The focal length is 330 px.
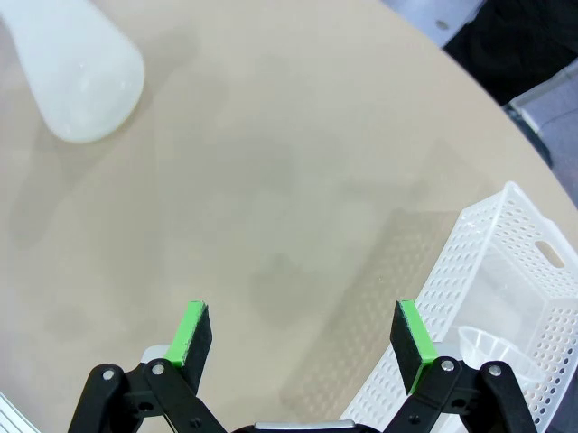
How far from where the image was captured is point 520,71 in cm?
62.7

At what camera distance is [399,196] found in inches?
11.27

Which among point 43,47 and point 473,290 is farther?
point 473,290

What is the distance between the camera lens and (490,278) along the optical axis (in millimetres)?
294

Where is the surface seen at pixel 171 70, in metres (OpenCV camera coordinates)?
(-0.110, -0.140, 0.266)

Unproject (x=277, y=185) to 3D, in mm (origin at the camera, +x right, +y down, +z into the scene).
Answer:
(-11, -31, 269)

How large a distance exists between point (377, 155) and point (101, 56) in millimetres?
246

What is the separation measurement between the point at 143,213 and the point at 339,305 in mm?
177

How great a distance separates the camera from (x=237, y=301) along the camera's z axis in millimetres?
251

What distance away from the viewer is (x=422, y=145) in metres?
0.298

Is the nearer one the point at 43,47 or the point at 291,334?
the point at 43,47

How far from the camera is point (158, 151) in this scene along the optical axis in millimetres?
255

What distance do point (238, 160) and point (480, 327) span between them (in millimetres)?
284

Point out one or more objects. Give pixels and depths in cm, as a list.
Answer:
- frosted white conical flask [81,77]: 18.8 cm

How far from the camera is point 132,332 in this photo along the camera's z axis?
0.766 ft

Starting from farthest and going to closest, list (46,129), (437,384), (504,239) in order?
(504,239) → (46,129) → (437,384)

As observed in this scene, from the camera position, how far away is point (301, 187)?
0.272 meters

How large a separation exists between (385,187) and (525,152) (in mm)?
218
